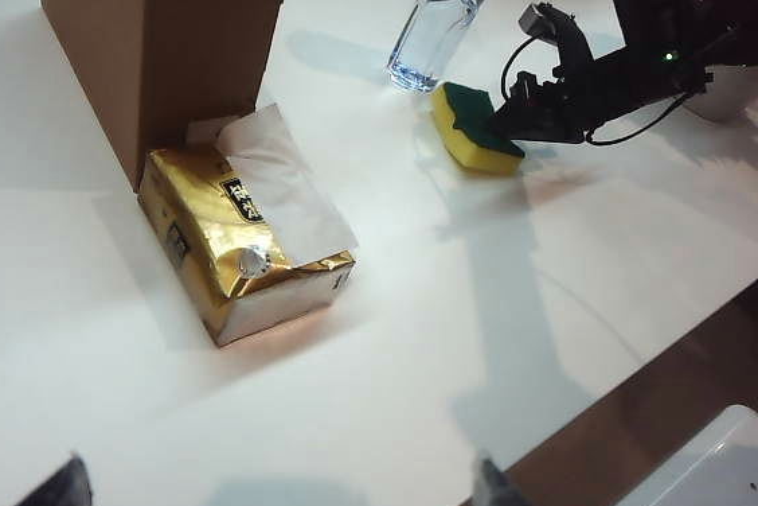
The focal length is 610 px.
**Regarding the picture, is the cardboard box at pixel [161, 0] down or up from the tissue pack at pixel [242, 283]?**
Up

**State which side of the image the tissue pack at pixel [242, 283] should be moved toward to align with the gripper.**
Right

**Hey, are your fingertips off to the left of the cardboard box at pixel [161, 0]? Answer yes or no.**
No

